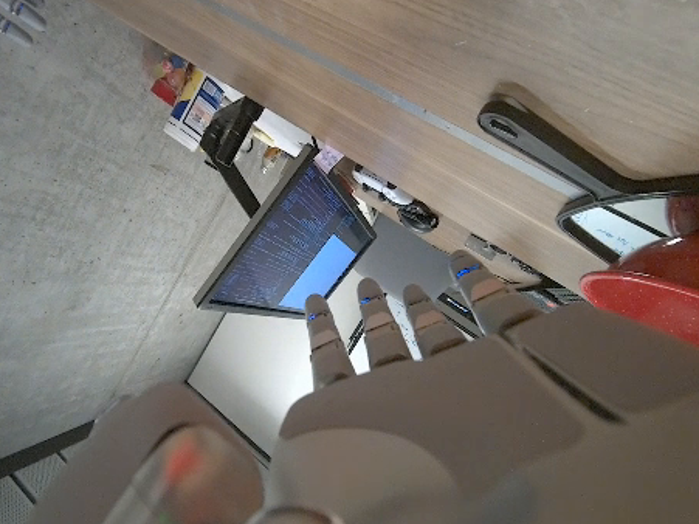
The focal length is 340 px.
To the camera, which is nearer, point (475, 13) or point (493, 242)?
point (475, 13)

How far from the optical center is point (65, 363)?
4.172ft

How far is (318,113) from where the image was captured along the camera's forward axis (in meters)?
0.50

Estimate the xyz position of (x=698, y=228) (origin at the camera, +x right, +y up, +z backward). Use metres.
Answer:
(0.223, 0.019, -0.252)

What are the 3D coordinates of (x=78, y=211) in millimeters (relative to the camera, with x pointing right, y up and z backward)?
(-883, 151, -1026)

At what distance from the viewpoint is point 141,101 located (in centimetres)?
105.1

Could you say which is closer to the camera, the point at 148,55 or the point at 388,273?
the point at 148,55

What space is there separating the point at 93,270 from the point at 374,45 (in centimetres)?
135.0

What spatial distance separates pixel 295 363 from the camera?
2.33m

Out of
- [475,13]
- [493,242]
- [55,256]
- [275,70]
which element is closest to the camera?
[475,13]

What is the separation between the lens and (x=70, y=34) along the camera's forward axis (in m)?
0.80

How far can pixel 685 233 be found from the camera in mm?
253

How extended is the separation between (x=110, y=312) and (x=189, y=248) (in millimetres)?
442

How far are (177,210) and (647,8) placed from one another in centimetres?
155.3

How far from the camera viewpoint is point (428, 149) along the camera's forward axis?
391mm

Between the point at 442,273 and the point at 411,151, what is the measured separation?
1317mm

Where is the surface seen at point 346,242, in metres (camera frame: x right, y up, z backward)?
(-0.015, 0.051, -1.021)

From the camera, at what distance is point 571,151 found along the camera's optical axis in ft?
0.82

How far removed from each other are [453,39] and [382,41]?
63 millimetres

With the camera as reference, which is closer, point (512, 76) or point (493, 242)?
point (512, 76)

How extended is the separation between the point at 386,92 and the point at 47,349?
4.959 ft

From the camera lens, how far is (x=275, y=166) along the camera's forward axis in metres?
1.80

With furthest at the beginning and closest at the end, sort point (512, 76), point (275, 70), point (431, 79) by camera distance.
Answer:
1. point (275, 70)
2. point (431, 79)
3. point (512, 76)
